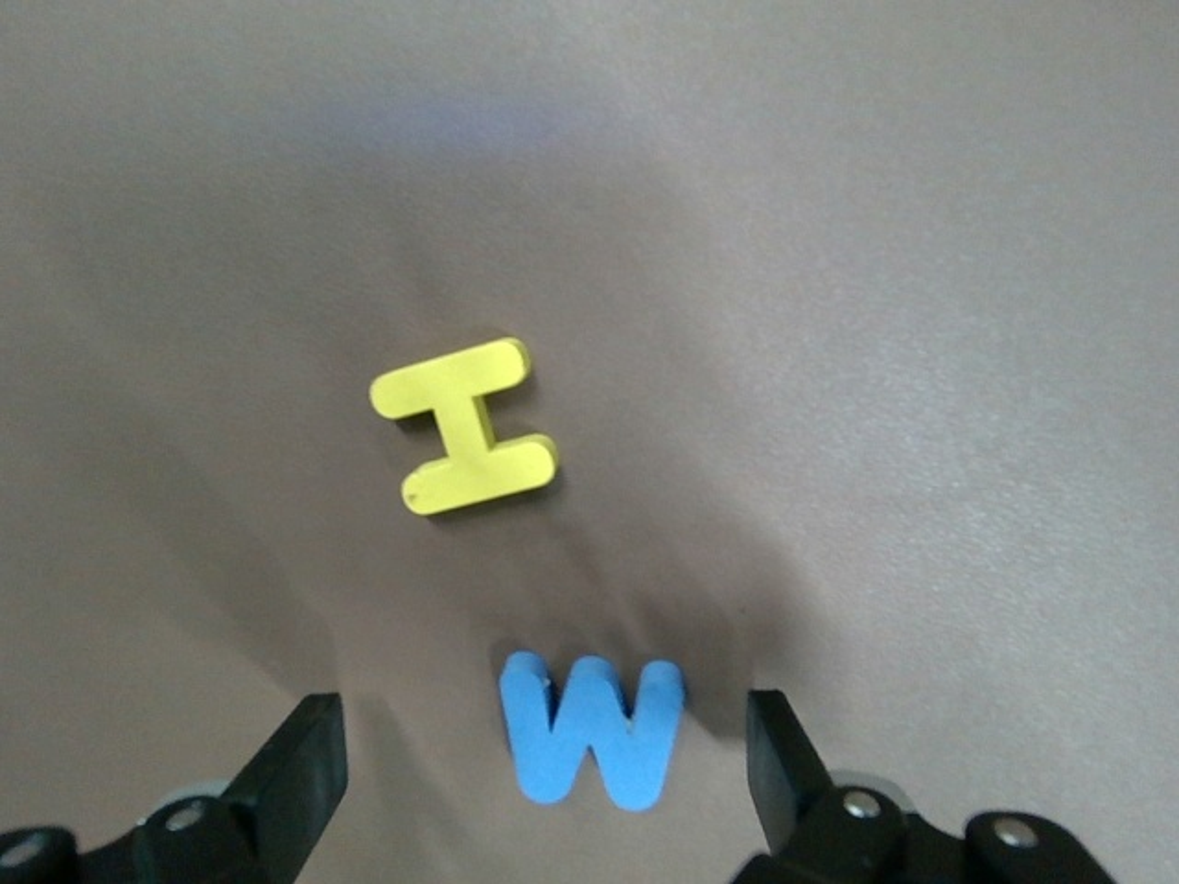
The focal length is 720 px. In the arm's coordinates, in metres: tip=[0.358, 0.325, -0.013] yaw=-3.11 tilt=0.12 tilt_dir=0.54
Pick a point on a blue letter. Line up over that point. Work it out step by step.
Blue letter: at (549, 737)
Going straight down, the gripper lands at: (546, 704)
Offset right in the image ≈ 0.002 m
Offset up in the image ≈ -0.001 m
Image right, in the arm's axes = (cos(yaw), sin(yaw)) = (cos(-3.11), sin(-3.11)) = (-1.000, -0.032)
Image up, in the arm's axes = (-sin(yaw), cos(yaw)) = (0.032, -1.000)
Move = offset right · image right + offset up · image up = 0.002 · (-1.000, -0.032) + (-0.001) · (0.032, -1.000) = (-0.002, 0.001) m
Target = tip + move = (0.358, 0.325) + (-0.002, 0.001) = (0.356, 0.326) m
Length of the move = √((-0.002)² + 0.001²) = 0.002 m
Lined up already (within 0.02 m)? 0.002 < 0.02, so yes
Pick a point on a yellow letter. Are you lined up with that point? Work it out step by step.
Yellow letter: at (481, 468)
Going straight down, the gripper lands at: (546, 704)
Offset right in the image ≈ -0.010 m
Offset up in the image ≈ 0.058 m
Image right, in the arm's axes = (cos(yaw), sin(yaw)) = (cos(-3.11), sin(-3.11)) = (-1.000, -0.032)
Image up, in the arm's axes = (-sin(yaw), cos(yaw)) = (0.032, -1.000)
Move = offset right · image right + offset up · image up = -0.010 · (-1.000, -0.032) + 0.058 · (0.032, -1.000) = (0.012, -0.058) m
Target = tip + move = (0.358, 0.325) + (0.012, -0.058) = (0.370, 0.267) m
Length of the move = √(0.012² + (-0.058)²) = 0.059 m
Lined up (within 0.02 m)? 0.059 ≥ 0.02, so no
